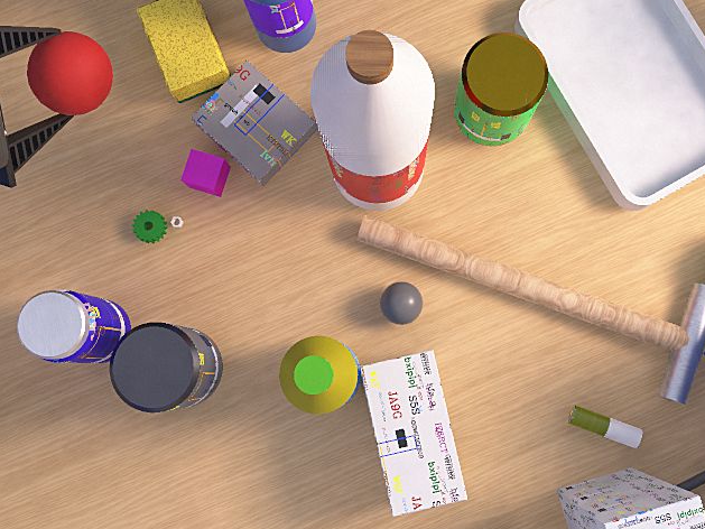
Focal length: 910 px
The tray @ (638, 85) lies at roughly 0.865 metres from the camera.
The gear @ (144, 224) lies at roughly 0.862 metres from the camera.
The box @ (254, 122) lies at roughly 0.852 metres from the camera.
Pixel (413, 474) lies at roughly 0.754 metres from the camera.
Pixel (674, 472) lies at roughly 0.824 metres from the camera.
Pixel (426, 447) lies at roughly 0.756 metres from the camera.
